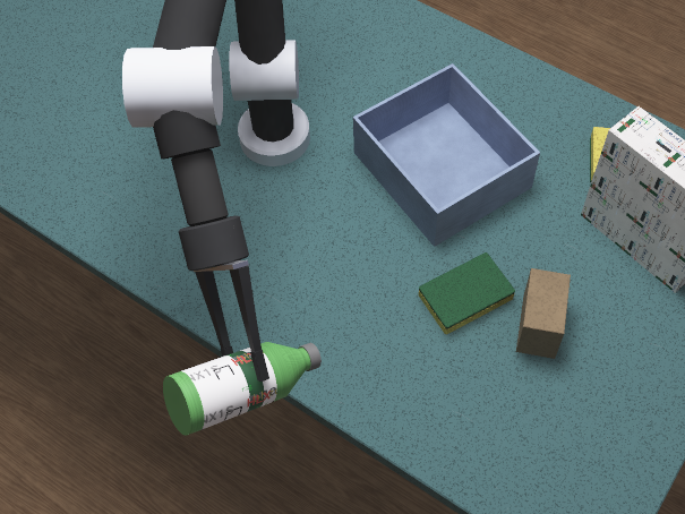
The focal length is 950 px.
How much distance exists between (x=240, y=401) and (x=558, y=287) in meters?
0.47

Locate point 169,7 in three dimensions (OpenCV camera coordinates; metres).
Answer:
(-0.183, -0.265, 1.011)

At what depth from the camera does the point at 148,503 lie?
76.57 inches

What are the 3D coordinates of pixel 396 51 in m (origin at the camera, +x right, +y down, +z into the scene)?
(0.090, -0.341, 1.566)

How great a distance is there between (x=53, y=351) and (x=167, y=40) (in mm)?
1298

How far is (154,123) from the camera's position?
3.262ft

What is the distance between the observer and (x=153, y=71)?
3.171ft

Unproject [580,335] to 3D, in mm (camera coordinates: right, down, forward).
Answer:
(326, 108, 1288)

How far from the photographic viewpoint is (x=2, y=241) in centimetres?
228.1

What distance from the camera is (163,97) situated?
969 mm

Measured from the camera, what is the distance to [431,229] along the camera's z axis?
1341 mm

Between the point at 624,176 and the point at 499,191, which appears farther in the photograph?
the point at 499,191

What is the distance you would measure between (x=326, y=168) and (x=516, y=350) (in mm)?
408

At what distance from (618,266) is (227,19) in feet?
2.53

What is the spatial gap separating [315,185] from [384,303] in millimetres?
228

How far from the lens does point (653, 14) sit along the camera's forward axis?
2604 mm

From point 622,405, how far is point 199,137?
0.66 m

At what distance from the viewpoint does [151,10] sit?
162.9 cm

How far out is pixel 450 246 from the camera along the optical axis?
136.8 centimetres
